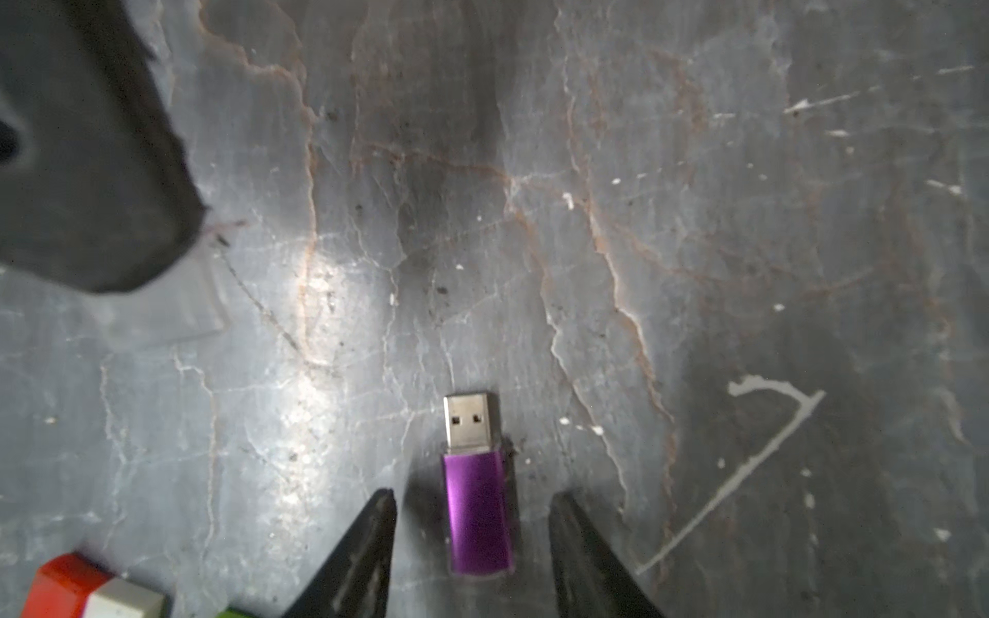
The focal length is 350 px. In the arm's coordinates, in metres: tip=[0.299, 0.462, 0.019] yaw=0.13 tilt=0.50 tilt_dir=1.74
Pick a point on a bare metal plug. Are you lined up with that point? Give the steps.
Bare metal plug: pixel (470, 424)
Spot straight below the gripper: (478, 507)
Offset right in the image ≈ -0.002 m
Offset up in the image ≈ 0.021 m
Image right, in the arm's axes = (cos(yaw), sin(yaw)) = (cos(0.13), sin(0.13)) = (0.992, 0.130)
Image up, in the arm's axes = (-sin(yaw), cos(yaw)) = (-0.130, 0.992)
Move = offset right * image right + offset up * image up = -0.002 * (0.992, 0.130) + 0.021 * (-0.130, 0.992) = (-0.005, 0.021) m
Target = tip + move = (0.299, 0.462) + (-0.005, 0.021) = (0.294, 0.483) m
Distance to move = sqrt((-0.005)^2 + 0.021^2) = 0.022 m
Lined up (within 0.02 m)? 0.022 >= 0.02, so no
